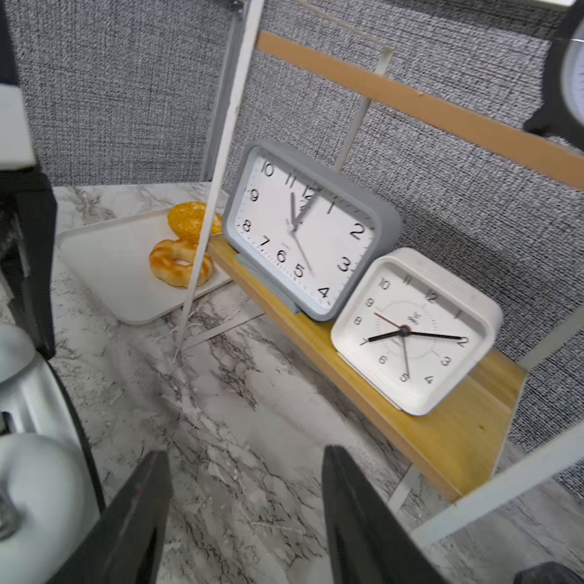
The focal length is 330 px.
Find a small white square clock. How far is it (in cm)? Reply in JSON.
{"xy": [415, 329], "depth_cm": 23.3}
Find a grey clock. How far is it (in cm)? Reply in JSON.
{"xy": [308, 228], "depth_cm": 28.0}
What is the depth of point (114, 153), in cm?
75.9
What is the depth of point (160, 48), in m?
0.690
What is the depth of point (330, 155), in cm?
68.6
